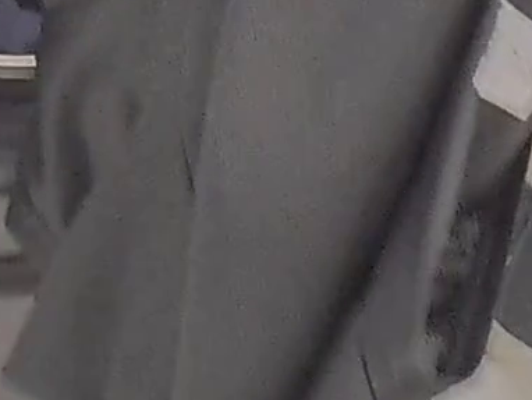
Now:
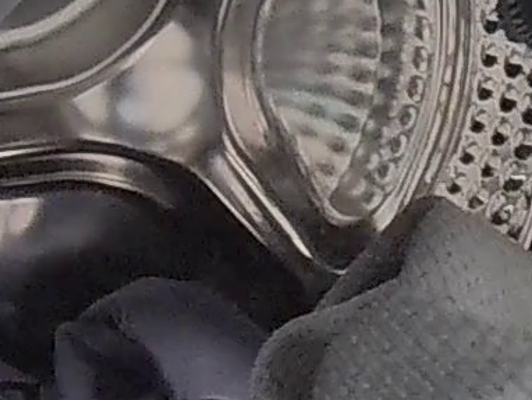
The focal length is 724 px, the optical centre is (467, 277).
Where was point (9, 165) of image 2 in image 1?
out of view
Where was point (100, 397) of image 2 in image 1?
out of view
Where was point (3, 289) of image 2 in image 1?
out of view
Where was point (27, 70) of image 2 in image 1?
out of view
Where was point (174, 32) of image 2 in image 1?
out of view
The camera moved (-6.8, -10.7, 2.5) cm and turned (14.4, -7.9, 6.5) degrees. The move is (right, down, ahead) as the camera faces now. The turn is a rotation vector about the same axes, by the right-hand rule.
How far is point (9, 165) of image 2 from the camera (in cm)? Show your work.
In image 1: out of view, so can't triangulate
Depth ~ 40.2 cm
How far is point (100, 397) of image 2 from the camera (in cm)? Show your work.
In image 1: out of view, so can't triangulate
Depth ~ 40.3 cm
